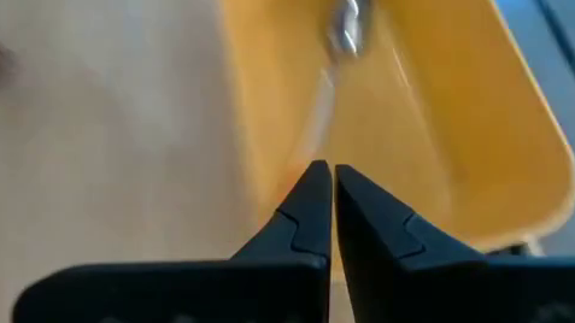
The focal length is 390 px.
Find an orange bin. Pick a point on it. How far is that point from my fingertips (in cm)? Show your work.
Where the fingertips would meet: at (341, 177), depth ~ 10.9 cm
Orange bin: at (443, 127), depth ~ 24.8 cm
Forward = object depth - fingertip depth = 24.8 - 10.9 = 13.9 cm
Right of the fingertips ~ 7.8 cm
Down from the fingertips ~ -0.8 cm
Total distance = sqrt(forward**2 + right**2 + down**2) = sqrt(13.9**2 + 7.8**2 + (-0.8)**2) = 16.0 cm
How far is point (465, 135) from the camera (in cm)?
23.1
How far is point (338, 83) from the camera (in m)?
0.261
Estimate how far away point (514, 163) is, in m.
0.200
